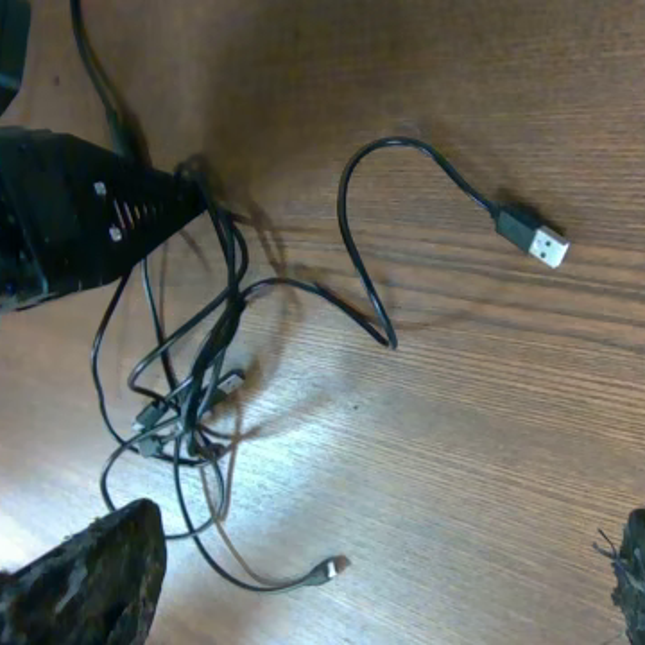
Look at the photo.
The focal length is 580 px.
Question: how do i move the hand so it points straight at the plug near (520,224), left/right and up/down
Answer: 1.8 inches to the right and 0.4 inches up.

Question: Compute the distance along the gripper's forward axis from the finger tips to the plug near (520,224).
Answer: 5.9 inches.

